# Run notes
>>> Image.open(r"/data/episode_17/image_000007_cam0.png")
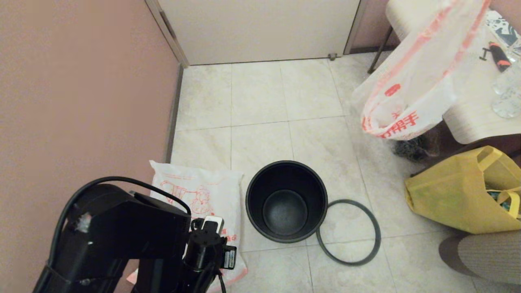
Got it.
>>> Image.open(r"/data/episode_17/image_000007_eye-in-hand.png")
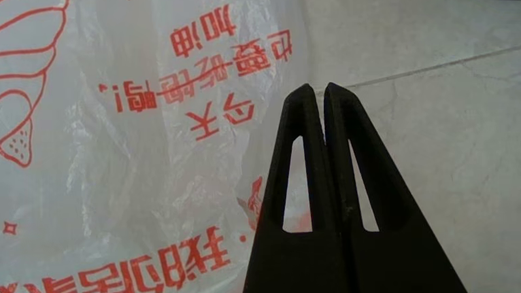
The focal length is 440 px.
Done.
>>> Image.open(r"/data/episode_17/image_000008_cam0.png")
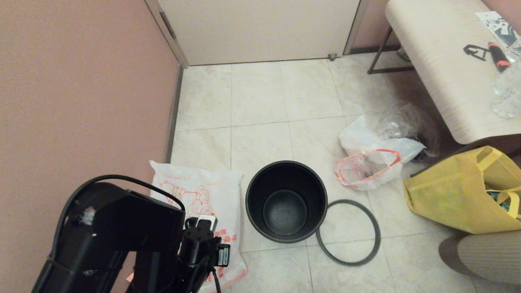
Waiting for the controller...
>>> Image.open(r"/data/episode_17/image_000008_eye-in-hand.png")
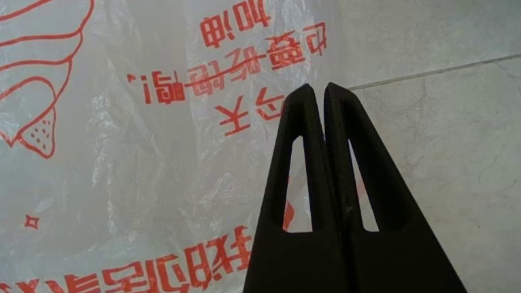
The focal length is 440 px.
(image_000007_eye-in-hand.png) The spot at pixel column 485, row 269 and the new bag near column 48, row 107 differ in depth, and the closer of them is the new bag near column 48, row 107.
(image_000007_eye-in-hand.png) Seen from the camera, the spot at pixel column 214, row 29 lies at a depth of 29.9cm.
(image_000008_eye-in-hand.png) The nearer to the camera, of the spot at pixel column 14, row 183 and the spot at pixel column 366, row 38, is the spot at pixel column 14, row 183.
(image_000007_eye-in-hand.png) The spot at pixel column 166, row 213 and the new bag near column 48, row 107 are 9.5cm apart.
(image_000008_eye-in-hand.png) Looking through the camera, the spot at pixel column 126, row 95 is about 25.7cm away.
